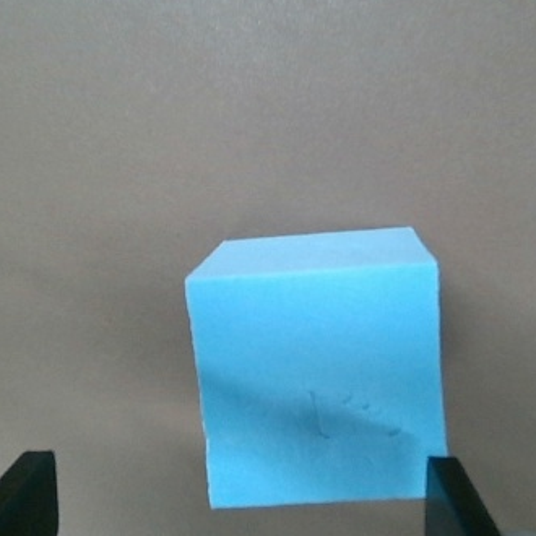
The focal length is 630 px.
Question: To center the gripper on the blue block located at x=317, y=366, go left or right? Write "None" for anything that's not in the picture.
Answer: right

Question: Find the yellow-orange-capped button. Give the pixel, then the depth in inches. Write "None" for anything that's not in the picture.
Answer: None

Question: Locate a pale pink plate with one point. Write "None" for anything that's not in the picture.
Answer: None

